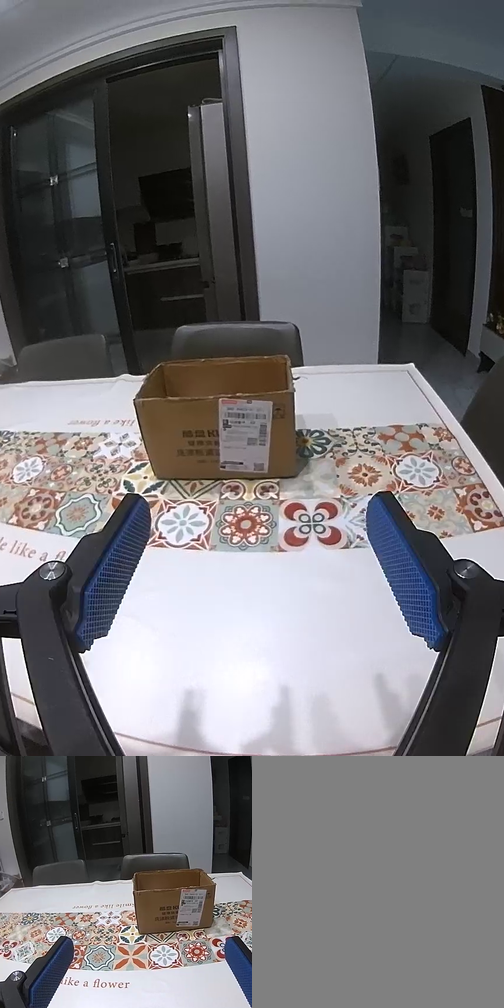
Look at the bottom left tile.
Edge to edge, the open brown cardboard box at [174, 902] spans 23.4 cm.
The range from the camera to the open brown cardboard box at [174, 902] is 51.1 cm.
